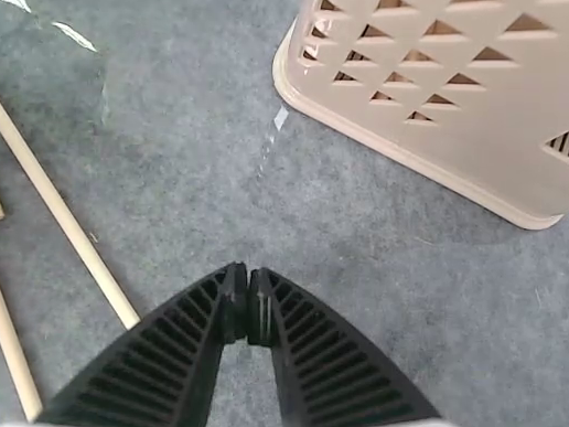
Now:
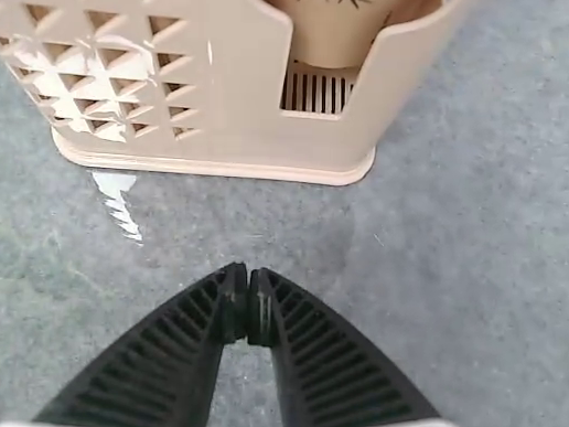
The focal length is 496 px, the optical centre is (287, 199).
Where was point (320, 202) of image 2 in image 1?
[494, 234]
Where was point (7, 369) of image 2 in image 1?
[164, 269]
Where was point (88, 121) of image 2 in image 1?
[336, 72]
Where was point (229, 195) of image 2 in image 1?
[413, 192]
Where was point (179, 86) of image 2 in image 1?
[468, 82]
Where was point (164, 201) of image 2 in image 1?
[351, 171]
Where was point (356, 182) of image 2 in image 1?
[536, 230]
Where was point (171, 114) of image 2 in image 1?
[428, 100]
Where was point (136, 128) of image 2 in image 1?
[375, 96]
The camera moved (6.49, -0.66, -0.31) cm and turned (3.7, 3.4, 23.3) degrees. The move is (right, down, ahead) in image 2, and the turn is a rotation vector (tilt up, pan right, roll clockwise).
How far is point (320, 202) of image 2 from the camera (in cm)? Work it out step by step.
Same point in image 1: (494, 234)
Lens distortion: small
With the camera's turn undone = (494, 234) rotated by (-3.7, -3.4, -23.3) degrees = (465, 187)
Disparity in x = 465 - 320 = 145 px
Pixels from centre = 465 - 287 = 178 px
Depth = (focal length · move right - pixels from centre · move ahead) / disparity = (496 · 6.49 - 178 · (-0.31)) / 145 = (3219.04 - (-55.18)) / 145 = 3274.22 / 145 = 22.6 cm
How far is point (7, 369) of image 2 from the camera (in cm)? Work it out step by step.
Same point in image 1: (164, 269)
Lens distortion: small
With the camera's turn undone = (164, 269) rotated by (-3.7, -3.4, -23.3) degrees = (177, 353)
Disparity in x = 177 - 7 = 170 px
Pixels from centre = 177 - 287 = -110 px
Depth = (focal length · move right - pixels from centre · move ahead) / disparity = (496 · 6.49 - (-110) · (-0.31)) / 170 = (3219.04 - 34.1) / 170 = 3184.94 / 170 = 18.7 cm
